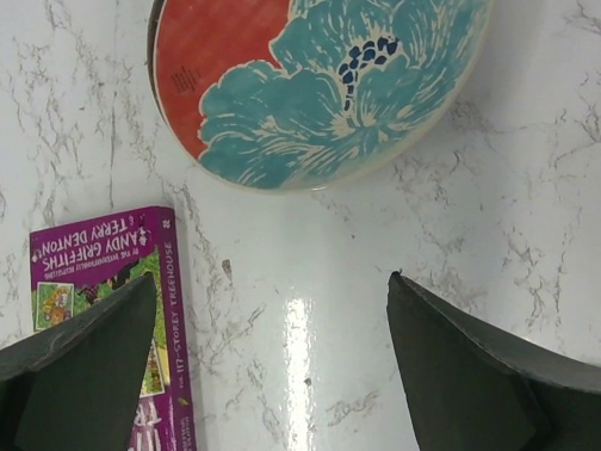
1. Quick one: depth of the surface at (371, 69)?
That's 26.6 centimeters.
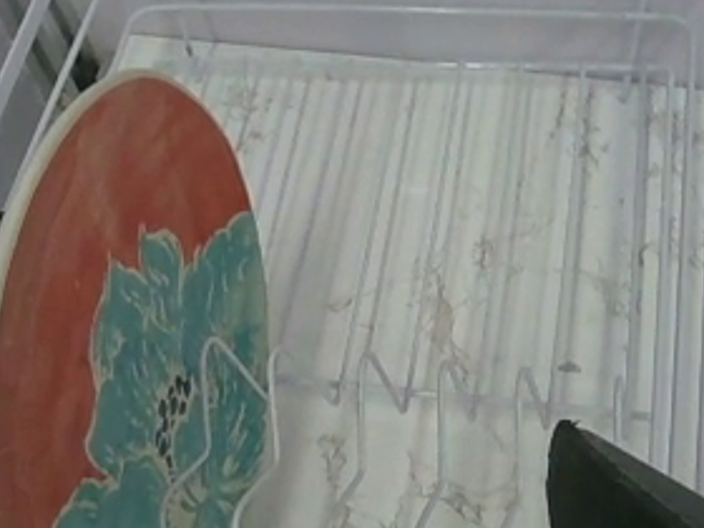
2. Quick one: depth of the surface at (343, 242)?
That's 50.4 centimeters.
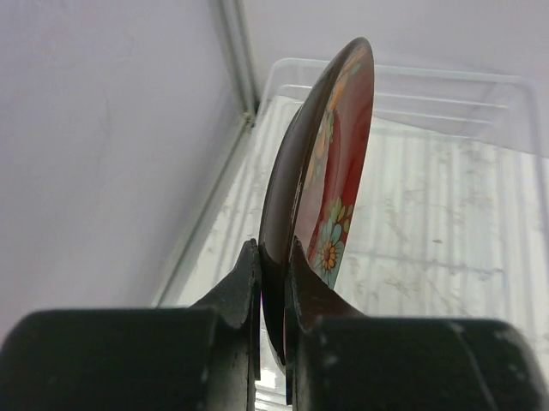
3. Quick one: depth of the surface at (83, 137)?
That's 28.5 centimeters.
